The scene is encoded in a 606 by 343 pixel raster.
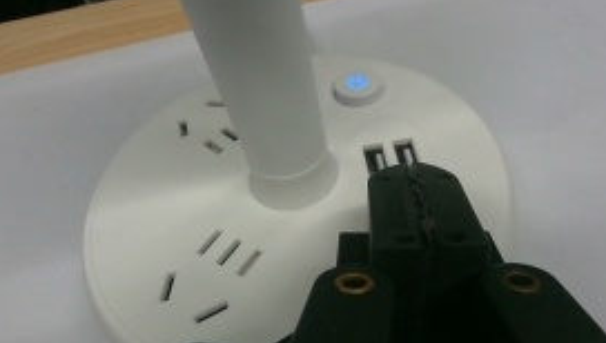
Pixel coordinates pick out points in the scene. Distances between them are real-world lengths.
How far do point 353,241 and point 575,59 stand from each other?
0.520 ft

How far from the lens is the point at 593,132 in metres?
0.17

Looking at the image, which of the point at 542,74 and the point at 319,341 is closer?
the point at 319,341

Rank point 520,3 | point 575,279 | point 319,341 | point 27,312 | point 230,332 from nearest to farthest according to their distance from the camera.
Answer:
point 319,341 → point 230,332 → point 575,279 → point 27,312 → point 520,3

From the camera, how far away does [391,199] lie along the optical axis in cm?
9.1

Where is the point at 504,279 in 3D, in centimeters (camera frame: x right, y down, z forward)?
(3.1, 1.7, 7.1)

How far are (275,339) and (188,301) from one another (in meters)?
0.02

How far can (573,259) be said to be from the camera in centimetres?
13.4

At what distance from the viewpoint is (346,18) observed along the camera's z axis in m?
0.24

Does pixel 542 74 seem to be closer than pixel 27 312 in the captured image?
No

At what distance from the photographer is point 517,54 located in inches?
7.93

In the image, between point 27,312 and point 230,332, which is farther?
point 27,312

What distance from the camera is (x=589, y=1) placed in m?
0.22

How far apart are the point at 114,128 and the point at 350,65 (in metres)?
0.11

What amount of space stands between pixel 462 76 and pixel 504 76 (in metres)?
0.02

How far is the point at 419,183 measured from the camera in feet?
0.31

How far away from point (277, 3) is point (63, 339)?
11.7 cm

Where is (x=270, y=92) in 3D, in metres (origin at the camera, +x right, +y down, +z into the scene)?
(-0.006, -0.017, 0.104)

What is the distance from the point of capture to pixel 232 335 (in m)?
0.11

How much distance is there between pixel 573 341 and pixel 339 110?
10.4 cm

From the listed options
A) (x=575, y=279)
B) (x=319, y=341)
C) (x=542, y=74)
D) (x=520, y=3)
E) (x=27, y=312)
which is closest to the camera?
(x=319, y=341)

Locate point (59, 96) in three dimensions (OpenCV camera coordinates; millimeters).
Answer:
(-108, -33, 233)

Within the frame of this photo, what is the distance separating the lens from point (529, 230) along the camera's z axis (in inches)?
5.64
